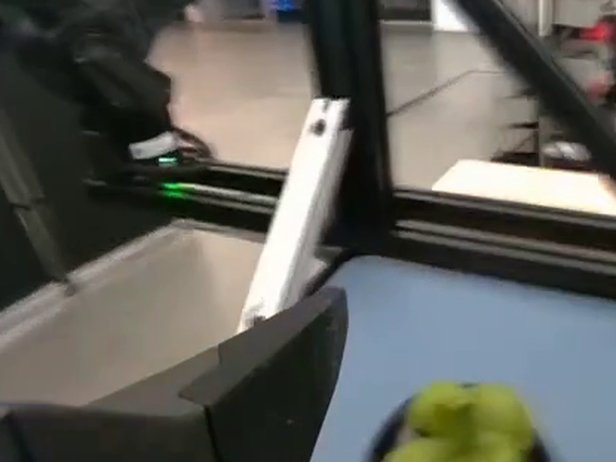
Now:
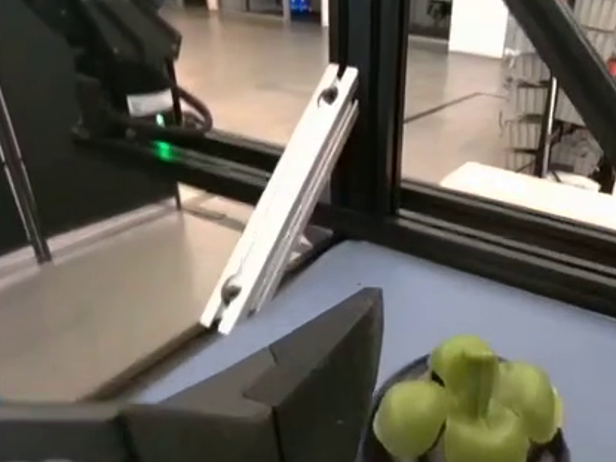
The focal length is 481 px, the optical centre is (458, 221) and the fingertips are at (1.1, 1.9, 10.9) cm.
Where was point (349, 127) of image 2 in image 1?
[343, 151]
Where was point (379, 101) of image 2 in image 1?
[371, 124]
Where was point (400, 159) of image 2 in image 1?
[393, 168]
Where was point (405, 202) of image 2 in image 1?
[406, 212]
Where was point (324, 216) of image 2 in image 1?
[331, 235]
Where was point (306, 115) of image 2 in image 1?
[301, 144]
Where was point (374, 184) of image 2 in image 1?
[374, 200]
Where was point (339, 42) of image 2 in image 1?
[320, 72]
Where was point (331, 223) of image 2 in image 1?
[339, 241]
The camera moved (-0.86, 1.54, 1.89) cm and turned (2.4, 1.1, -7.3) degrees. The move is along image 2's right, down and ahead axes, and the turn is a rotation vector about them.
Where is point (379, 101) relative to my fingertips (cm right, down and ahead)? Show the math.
In image 1: (371, 124)
Lens distortion: small
With the camera's turn undone = (371, 124) rotated by (-2.4, -1.1, 7.3) degrees = (374, 134)
Disparity in y = 134 − 101 = 33 px
Pixels from centre = 134 − 221 = -87 px
Depth = (focal length × move down − pixels from centre × move ahead) ÷ disparity = (481 × 1.54 − (-87) × 1.89) ÷ 33 = (740.74 − (-164.43)) ÷ 33 = 905.17 ÷ 33 = 27.4 cm
Right of the camera = (x − centre x) × depth ÷ focal length = (379 − 458) × 27.4 ÷ 481 = -4.5 cm
Down from the camera = (y − centre y) × depth ÷ focal length = (101 − 221) × 27.4 ÷ 481 = -6.8 cm
Offset = (right, down, depth) − fingertips = (-4.5, -6.8, 27.4) − (1.1, 1.9, 10.9) = (-5.6, -8.7, 16.5) cm
Is that point where the fingertips would close? no
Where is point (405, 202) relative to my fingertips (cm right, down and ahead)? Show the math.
In image 1: (406, 212)
Lens distortion: small
With the camera's turn undone = (406, 212) rotated by (-2.4, -1.1, 7.3) degrees = (397, 225)
Disparity in y = 225 − 202 = 23 px
Pixels from centre = 225 − 221 = 4 px
Depth = (focal length × move down − pixels from centre × move ahead) ÷ disparity = (481 × 1.54 − 4 × 1.89) ÷ 23 = (740.74 − 7.56) ÷ 23 = 733.18 ÷ 23 = 31.9 cm
Right of the camera = (x − centre x) × depth ÷ focal length = (405 − 458) × 31.9 ÷ 481 = -3.5 cm
Down from the camera = (y − centre y) × depth ÷ focal length = (202 − 221) × 31.9 ÷ 481 = -1.3 cm
Offset = (right, down, depth) − fingertips = (-3.5, -1.3, 31.9) − (1.1, 1.9, 10.9) = (-4.6, -3.2, 21.0) cm
Is that point where the fingertips would close? no
